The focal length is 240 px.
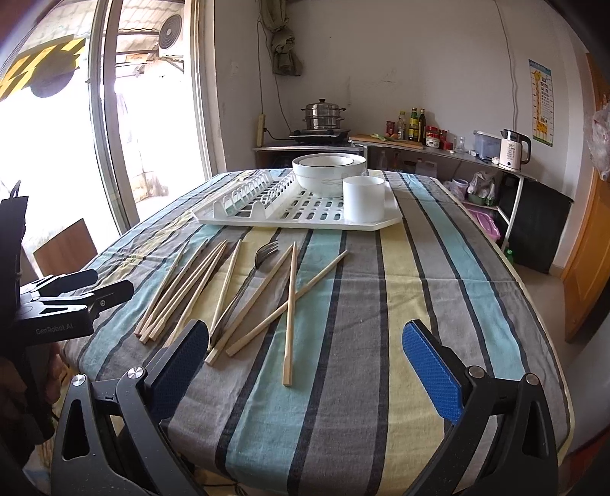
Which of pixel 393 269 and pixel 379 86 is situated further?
pixel 379 86

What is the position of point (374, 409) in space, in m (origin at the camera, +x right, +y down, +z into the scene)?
(0.051, 0.110, 0.136)

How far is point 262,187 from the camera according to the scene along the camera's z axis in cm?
55.0

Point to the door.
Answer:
[589, 244]

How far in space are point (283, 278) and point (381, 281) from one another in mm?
112

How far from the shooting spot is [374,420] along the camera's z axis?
12.9 cm

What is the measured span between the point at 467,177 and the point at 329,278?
1743 millimetres

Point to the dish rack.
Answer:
(301, 208)

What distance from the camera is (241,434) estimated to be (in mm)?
122

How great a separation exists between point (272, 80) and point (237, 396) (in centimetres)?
189.2

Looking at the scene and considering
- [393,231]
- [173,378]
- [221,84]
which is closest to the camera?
[173,378]

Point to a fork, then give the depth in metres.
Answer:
(244,286), 0.258 metres

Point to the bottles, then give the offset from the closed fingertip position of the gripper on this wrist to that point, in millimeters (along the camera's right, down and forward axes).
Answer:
(414, 124), offset (767, -947, 1180)

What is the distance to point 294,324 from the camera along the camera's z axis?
21.2cm

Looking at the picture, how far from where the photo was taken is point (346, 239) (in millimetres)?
336

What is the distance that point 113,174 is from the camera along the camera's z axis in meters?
0.752

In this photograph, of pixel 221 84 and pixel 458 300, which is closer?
pixel 458 300

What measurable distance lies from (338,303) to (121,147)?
3.685ft

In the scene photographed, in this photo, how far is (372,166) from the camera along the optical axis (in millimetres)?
1506

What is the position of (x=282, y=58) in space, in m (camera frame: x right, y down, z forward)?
(-0.158, -1.520, 1.324)

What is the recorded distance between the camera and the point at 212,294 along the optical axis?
24.9cm
